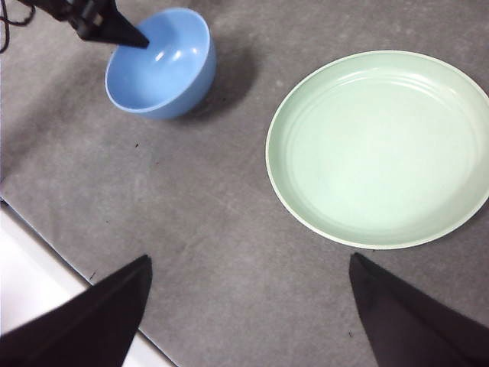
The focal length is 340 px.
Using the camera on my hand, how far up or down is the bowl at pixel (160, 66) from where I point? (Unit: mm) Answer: Up 51 millimetres
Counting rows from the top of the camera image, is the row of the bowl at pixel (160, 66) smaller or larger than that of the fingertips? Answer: Smaller
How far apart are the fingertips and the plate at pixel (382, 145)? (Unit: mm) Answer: 250 millimetres
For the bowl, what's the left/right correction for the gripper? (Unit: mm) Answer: Left 114 millimetres
